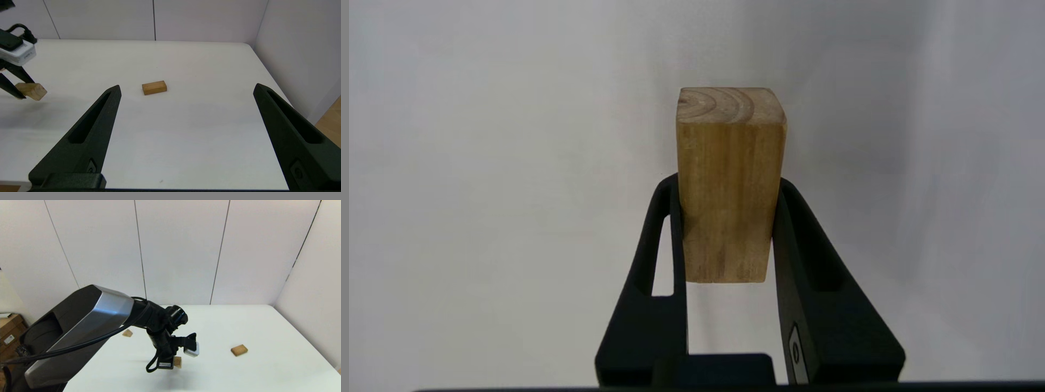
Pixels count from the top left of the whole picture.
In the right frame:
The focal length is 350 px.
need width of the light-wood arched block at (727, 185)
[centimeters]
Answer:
3.0 cm.
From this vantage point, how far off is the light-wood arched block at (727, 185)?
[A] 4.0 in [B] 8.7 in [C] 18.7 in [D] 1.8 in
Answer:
A
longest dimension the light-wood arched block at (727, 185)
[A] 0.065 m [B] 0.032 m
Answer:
A
